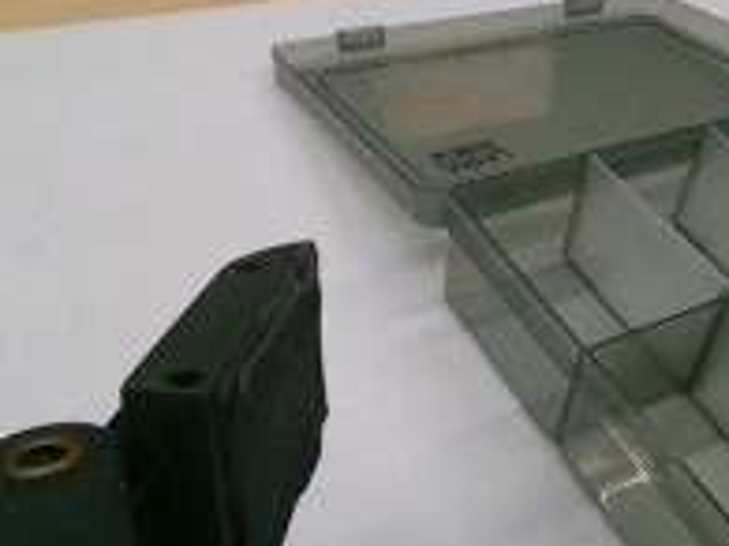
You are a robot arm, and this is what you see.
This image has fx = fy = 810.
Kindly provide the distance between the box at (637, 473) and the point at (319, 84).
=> 8.1 in
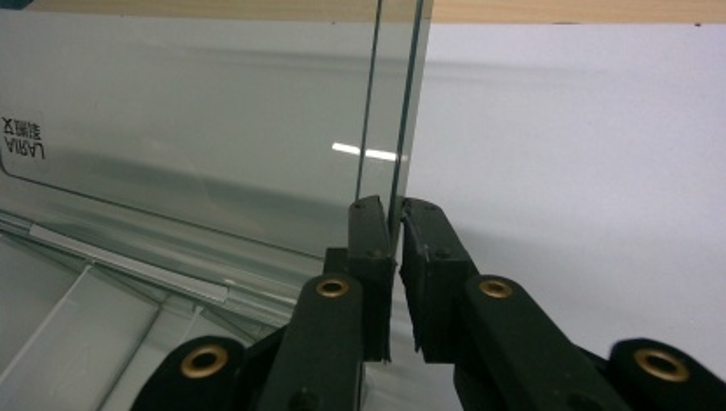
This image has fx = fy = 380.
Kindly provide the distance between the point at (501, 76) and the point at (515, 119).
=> 1.3 in
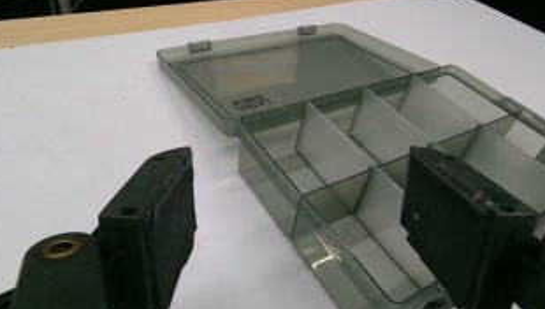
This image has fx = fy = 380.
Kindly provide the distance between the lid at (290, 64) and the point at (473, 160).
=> 6.7 in
